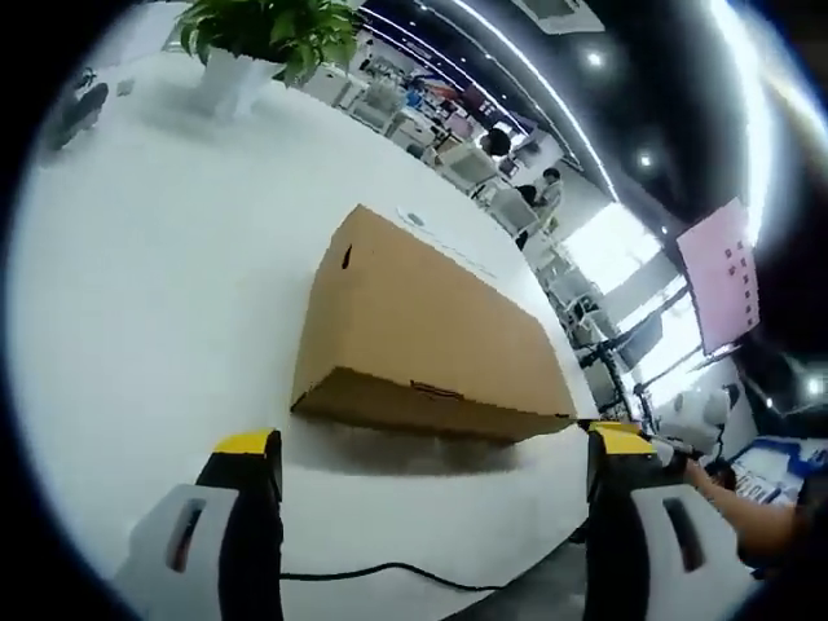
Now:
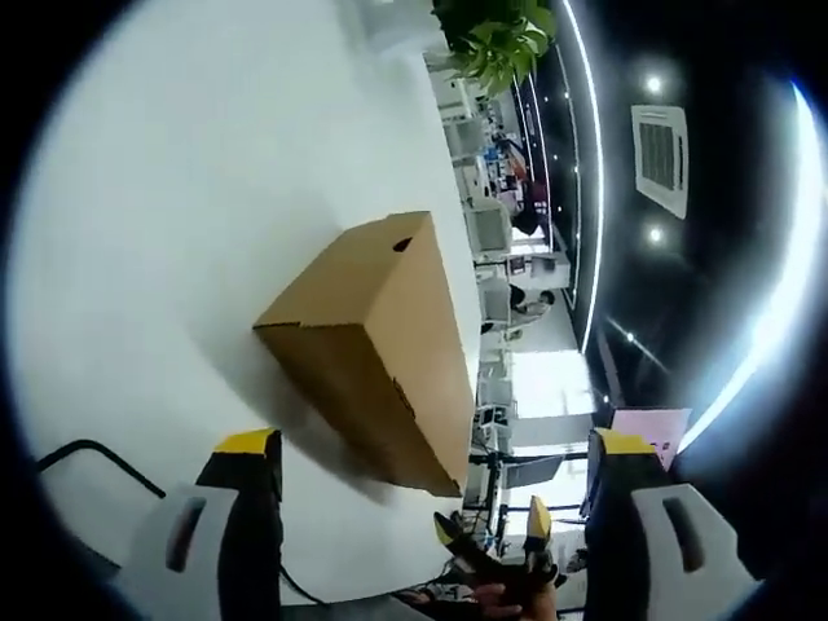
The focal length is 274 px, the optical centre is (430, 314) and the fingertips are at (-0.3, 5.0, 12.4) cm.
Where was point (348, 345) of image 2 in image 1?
[350, 386]
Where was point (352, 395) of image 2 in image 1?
[401, 412]
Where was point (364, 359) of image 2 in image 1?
[373, 386]
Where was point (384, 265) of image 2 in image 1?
[340, 290]
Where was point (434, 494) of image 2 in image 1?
[551, 433]
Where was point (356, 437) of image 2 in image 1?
[449, 434]
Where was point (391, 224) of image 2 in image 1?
[337, 242]
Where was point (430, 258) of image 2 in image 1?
[392, 239]
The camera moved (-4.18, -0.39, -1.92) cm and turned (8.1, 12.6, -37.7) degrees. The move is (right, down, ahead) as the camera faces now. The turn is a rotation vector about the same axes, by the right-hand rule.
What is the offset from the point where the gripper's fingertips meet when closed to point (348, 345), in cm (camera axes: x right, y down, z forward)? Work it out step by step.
Same point in image 1: (350, 386)
Lens distortion: small
Without the rotation = (350, 386) rotated by (-8.1, -12.6, 37.7) degrees = (233, 341)
Parallax in x = 233 - 348 = -115 px
Pixels from centre = 233 - 430 = -197 px
Depth = (focal length * move right - pixels from centre * move ahead) / parallax = (274 * (-4.18) - (-197) * (-1.92)) / (-115) = (-1145.32 - 378.24) / (-115) = -1523.56 / (-115) = 13.2 cm
Right of the camera ≈ -4.1 cm
Down from the camera ≈ 1.6 cm
From the fingertips = (right, down, depth) - fingertips = (-4.1, 1.6, 13.2) - (-0.3, 5.0, 12.4) = (-3.8, -3.4, 0.8) cm
Between the fingers? no
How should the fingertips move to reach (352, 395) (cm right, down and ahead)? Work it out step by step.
Same point in image 1: (401, 412)
Lens distortion: small
Without the rotation = (401, 412) rotated by (-8.1, -12.6, 37.7) degrees = (262, 400)
Parallax in x = 262 - 352 = -90 px
Pixels from centre = 262 - 430 = -168 px
Depth = (focal length * move right - pixels from centre * move ahead) / parallax = (274 * (-4.18) - (-168) * (-1.92)) / (-90) = (-1145.32 - 322.56) / (-90) = -1467.88 / (-90) = 16.3 cm
Right of the camera ≈ -4.9 cm
Down from the camera ≈ 5.1 cm
From the fingertips = (right, down, depth) - fingertips = (-4.9, 5.1, 16.3) - (-0.3, 5.0, 12.4) = (-4.6, 0.1, 3.9) cm
Between the fingers? no
